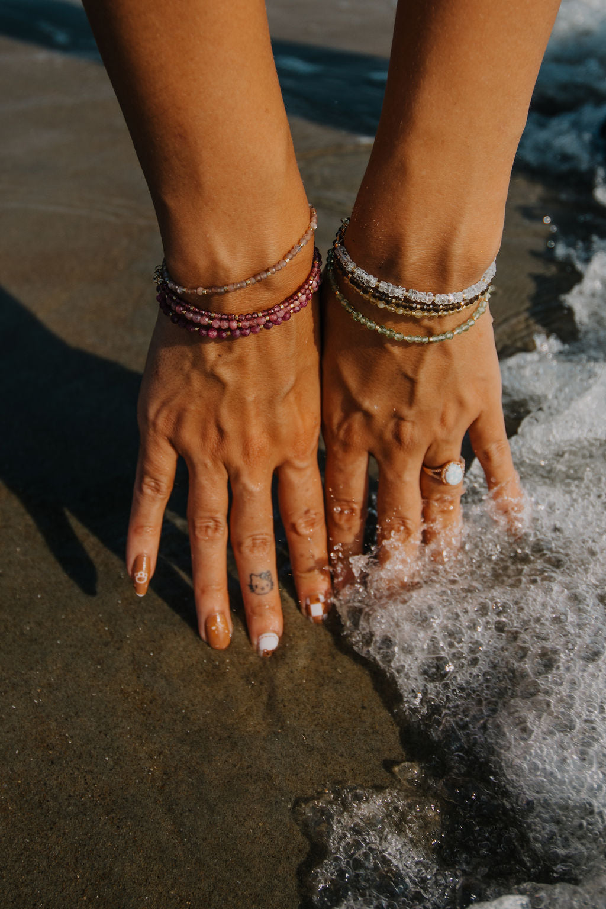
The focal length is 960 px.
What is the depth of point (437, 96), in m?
0.340
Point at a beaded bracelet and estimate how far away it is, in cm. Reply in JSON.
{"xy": [402, 293], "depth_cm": 37.4}
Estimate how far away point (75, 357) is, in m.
0.545
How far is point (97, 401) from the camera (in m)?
0.521
